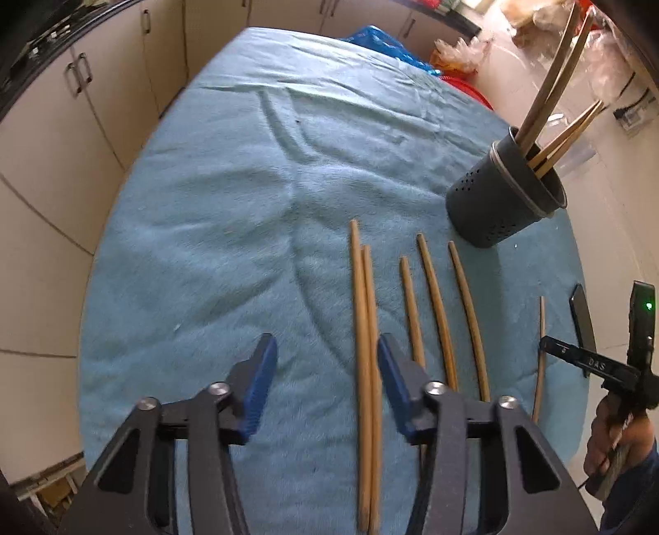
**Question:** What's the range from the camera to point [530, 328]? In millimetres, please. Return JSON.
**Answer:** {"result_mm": 217}

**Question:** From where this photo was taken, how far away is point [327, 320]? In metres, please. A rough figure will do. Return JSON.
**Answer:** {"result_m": 0.16}

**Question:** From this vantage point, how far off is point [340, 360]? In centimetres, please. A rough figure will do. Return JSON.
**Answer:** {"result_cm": 15}

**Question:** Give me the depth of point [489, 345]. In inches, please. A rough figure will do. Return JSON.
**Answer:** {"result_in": 8}

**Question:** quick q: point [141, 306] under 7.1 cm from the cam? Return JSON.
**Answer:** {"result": false}

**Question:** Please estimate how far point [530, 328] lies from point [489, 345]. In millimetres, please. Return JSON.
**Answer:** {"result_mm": 89}

